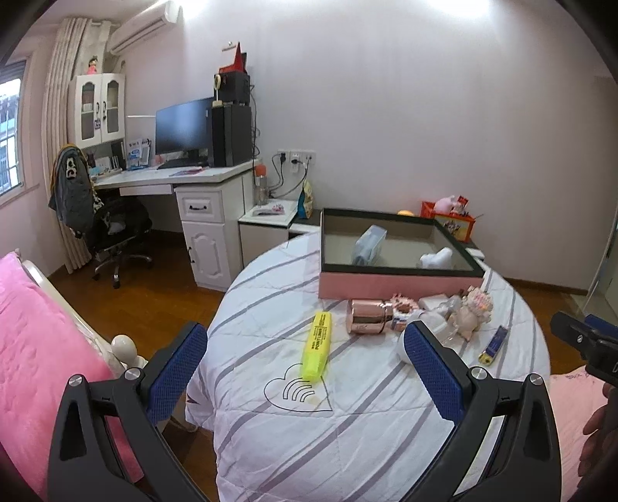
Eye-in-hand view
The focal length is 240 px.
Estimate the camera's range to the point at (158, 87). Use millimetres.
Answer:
Around 1330 millimetres.
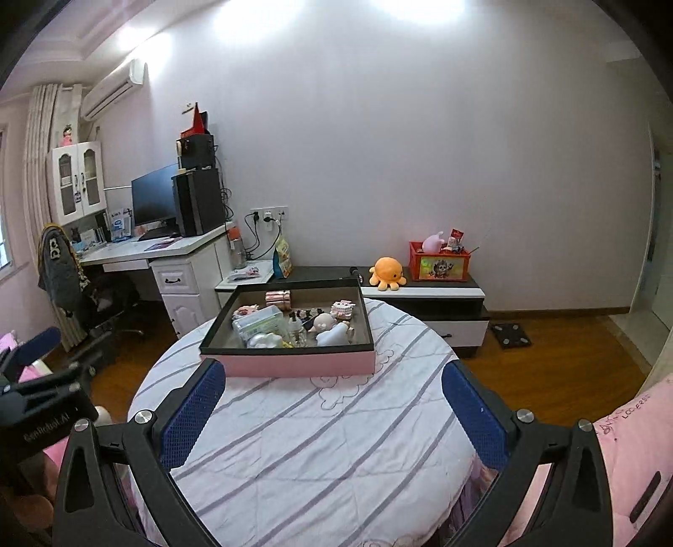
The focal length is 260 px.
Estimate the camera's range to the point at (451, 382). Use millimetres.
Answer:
Around 96 millimetres.
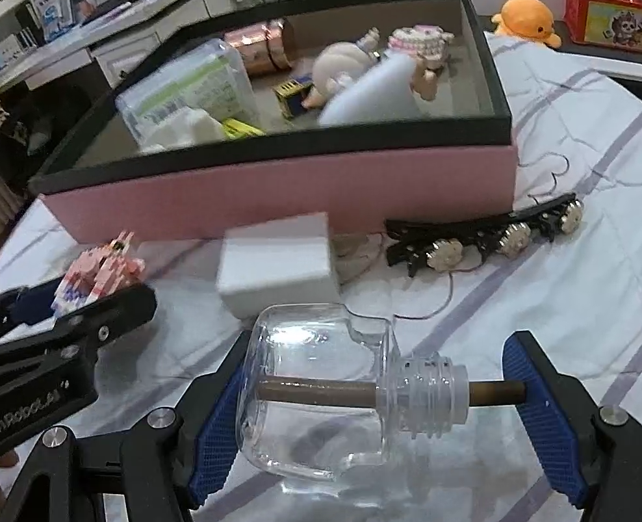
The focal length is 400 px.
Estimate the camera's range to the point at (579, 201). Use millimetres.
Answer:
Around 153 millimetres.
